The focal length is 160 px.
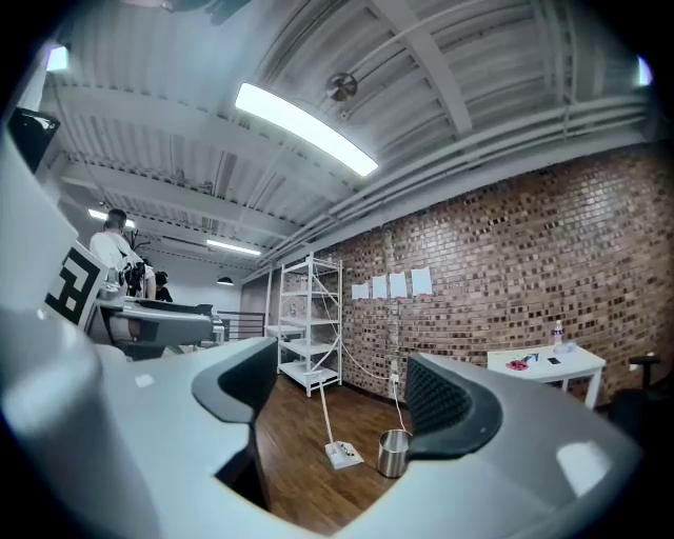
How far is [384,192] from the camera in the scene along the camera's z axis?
176.3 cm

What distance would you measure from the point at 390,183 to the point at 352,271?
52.53 inches

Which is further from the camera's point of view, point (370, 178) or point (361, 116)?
point (370, 178)

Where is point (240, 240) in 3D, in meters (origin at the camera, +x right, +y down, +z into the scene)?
(-2.768, -0.671, 4.081)

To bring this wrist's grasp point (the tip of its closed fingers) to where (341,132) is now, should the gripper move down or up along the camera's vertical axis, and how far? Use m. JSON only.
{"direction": "up", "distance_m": 1.003}

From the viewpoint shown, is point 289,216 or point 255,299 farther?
point 255,299

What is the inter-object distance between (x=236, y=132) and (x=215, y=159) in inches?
27.41

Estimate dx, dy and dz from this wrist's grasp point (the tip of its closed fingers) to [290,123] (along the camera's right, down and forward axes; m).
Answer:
(-0.323, -1.017, 0.750)

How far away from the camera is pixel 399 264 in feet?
6.122

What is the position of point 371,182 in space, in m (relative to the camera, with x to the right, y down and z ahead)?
(0.479, -1.192, 2.153)

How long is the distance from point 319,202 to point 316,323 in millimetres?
1962

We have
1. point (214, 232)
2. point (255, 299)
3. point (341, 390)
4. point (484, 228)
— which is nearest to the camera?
point (484, 228)

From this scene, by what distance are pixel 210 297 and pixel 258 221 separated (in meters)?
3.503

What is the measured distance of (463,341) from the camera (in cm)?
118.0

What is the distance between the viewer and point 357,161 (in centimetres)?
118.7

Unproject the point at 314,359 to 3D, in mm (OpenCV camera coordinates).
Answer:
(-439, 1745, 2642)

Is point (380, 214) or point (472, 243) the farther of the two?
point (380, 214)

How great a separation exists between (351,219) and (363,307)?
147.1 cm

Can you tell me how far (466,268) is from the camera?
1.308 metres

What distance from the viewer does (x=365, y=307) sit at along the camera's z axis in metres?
2.103

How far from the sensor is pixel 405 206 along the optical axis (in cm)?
192.5

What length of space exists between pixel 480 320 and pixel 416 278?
782 mm

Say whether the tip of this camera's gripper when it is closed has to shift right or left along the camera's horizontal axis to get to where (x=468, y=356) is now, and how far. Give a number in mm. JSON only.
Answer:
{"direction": "right", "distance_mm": 1210}

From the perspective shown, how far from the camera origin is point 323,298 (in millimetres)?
2653

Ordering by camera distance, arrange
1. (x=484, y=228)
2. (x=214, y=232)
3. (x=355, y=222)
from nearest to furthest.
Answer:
(x=484, y=228)
(x=355, y=222)
(x=214, y=232)

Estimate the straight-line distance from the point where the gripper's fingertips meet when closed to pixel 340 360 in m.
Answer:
2.494

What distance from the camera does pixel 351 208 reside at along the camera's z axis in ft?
7.037
